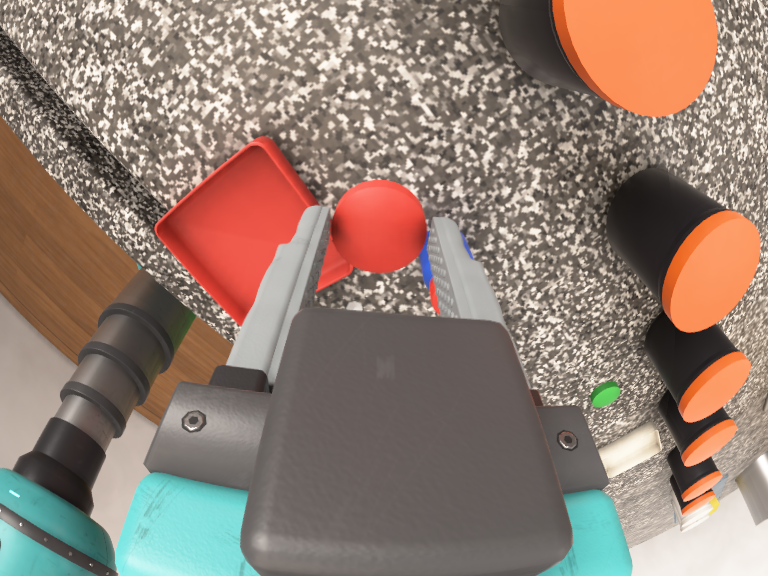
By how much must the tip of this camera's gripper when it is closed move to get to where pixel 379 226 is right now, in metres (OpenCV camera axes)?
(0.000, 0.000, -0.005)

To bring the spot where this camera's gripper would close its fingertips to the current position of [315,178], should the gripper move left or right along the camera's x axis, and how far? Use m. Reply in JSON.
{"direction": "left", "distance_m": 0.052}

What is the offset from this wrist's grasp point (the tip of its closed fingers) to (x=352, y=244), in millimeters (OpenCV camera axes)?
(-13, 7, 2)

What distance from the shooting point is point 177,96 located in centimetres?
23.4

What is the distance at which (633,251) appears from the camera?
252mm

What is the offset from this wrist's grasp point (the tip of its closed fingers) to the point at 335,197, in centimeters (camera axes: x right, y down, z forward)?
(-3.7, -4.5, 12.2)

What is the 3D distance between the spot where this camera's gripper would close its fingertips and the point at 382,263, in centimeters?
1.8

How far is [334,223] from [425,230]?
0.135 feet

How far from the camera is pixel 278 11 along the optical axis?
0.20 meters

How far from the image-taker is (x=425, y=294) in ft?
1.12

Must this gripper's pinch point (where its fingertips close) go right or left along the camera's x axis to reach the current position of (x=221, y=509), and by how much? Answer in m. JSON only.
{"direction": "left", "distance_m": 0.021}

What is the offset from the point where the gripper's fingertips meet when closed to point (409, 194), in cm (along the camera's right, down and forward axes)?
(1.3, -1.4, -0.5)

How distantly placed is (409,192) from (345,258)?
4.3 cm

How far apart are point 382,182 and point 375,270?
0.139 feet

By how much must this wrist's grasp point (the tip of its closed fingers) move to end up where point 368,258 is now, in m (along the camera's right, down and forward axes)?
(-0.005, 0.013, 0.006)

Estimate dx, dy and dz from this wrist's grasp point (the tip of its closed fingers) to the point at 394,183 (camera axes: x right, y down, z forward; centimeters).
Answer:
(0.7, -2.0, -0.3)

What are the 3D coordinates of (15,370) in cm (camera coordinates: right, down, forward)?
(-191.5, 42.9, 122.2)

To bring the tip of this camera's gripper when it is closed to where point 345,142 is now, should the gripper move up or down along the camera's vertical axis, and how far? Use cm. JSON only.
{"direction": "up", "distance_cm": 8.2}

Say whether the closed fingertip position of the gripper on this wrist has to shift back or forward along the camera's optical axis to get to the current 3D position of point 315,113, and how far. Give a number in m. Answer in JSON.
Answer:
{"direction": "forward", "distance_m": 0.083}

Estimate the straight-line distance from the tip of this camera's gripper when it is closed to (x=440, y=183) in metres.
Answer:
0.14
